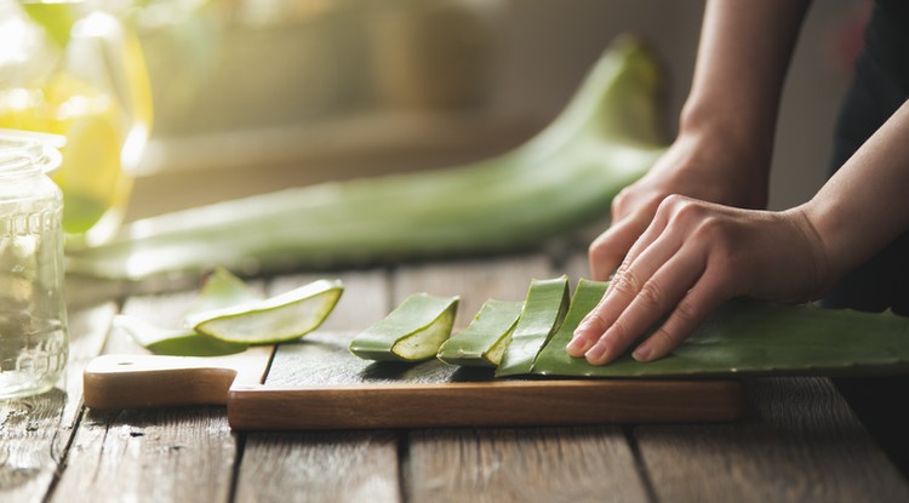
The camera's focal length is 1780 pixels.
distance from the wooden cutting board at (389,392) to the sliced aloe vera piece at (272,315)? Taking depth into account, the wooden cutting board at (389,392) and the sliced aloe vera piece at (272,315) are 0.5 ft apart.
I'm trying to tell which is farther from the camera, the spot at pixel (699,354) or the spot at pixel (301,269). Comparing the spot at pixel (301,269) and the spot at pixel (699,354), the more distant object is the spot at pixel (301,269).
Figure out whether the spot at pixel (582,146) or the wooden cutting board at (389,392) is nearer the camera. In the depth comparison of the wooden cutting board at (389,392) and the spot at pixel (582,146), the closer one is the wooden cutting board at (389,392).
Who is nearer to the camera, the sliced aloe vera piece at (272,315) or the spot at pixel (418,255)? In the depth comparison of the sliced aloe vera piece at (272,315) and the spot at pixel (418,255), the closer one is the sliced aloe vera piece at (272,315).
